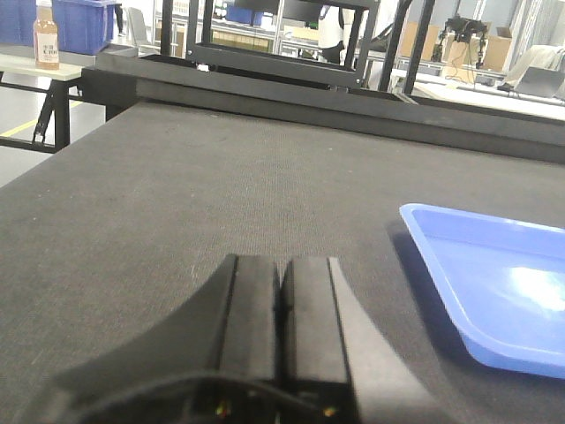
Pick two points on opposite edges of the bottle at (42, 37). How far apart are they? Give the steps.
True span ≈ 7.5 cm
Edge pixels: (34, 38), (57, 36)
Span in pixels = √((57 - 34)² + (38 - 36)²) = 23 px
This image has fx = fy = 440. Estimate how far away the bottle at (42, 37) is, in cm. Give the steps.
Distance = focal length · true span / span in pixels = 440 · 7.5 / 23 = 143.5 cm
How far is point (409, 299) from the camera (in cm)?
38.6
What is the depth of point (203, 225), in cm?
46.3
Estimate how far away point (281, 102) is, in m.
0.940
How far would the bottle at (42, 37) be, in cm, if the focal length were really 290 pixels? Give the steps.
Distance = focal length · true span / span in pixels = 290 · 7.5 / 23 = 94.6 cm
